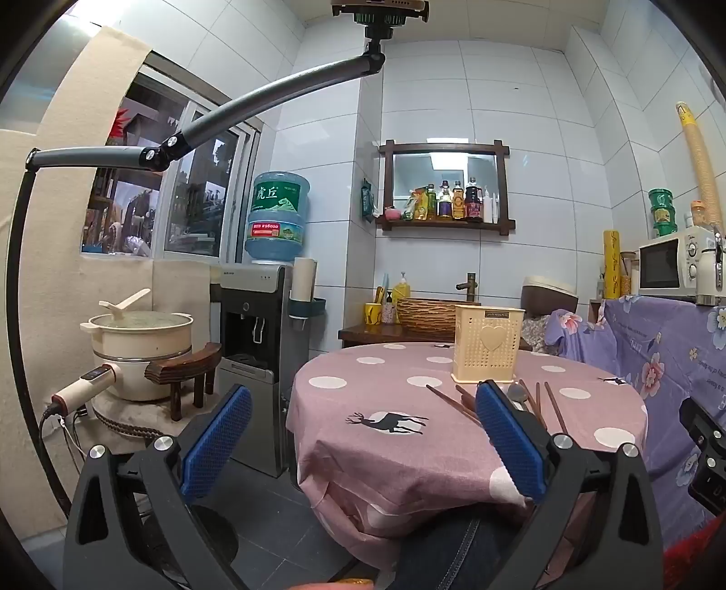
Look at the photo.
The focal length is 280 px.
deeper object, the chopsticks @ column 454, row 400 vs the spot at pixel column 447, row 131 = spot at pixel column 447, row 131
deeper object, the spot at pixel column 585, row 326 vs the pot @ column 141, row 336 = spot at pixel column 585, row 326
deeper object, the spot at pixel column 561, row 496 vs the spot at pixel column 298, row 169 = spot at pixel column 298, row 169
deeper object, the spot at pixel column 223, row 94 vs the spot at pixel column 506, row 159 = spot at pixel column 506, row 159
